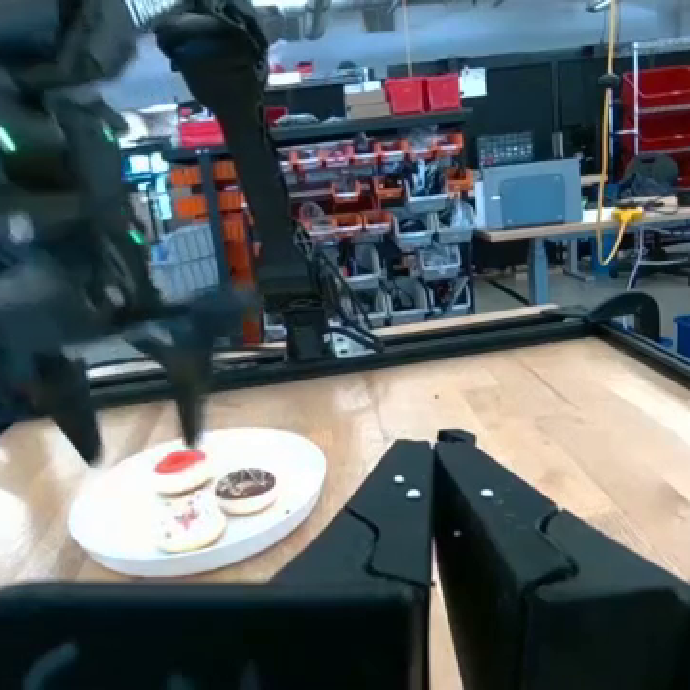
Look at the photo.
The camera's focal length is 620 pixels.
1. Looking at the image, does the white plate at (117, 506) sit to the right of the end effector?
No
2. Forward gap along the gripper's axis between gripper tips and the white plate at (117, 506), in inches? Round it.
12
